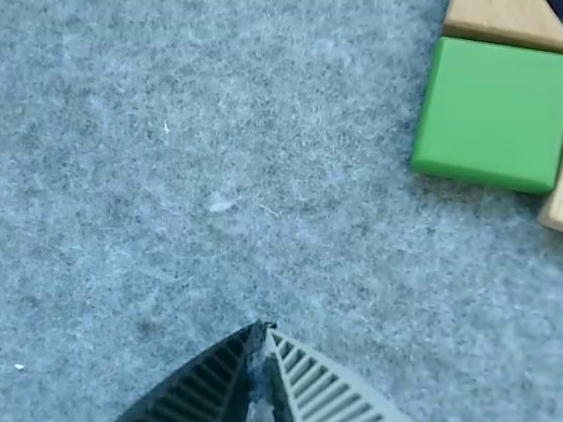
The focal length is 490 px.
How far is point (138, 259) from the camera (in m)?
0.139
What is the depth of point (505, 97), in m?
0.122
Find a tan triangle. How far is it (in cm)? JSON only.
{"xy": [526, 24], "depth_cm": 12.3}
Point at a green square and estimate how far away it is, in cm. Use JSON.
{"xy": [498, 99], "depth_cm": 12.2}
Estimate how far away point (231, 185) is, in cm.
13.8
